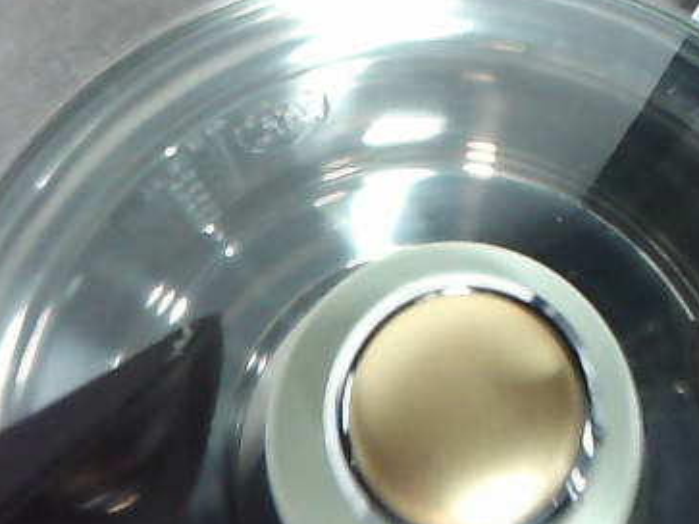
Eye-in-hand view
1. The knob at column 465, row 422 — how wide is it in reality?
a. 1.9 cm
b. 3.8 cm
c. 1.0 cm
b
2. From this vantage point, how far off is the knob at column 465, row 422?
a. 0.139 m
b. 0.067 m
a
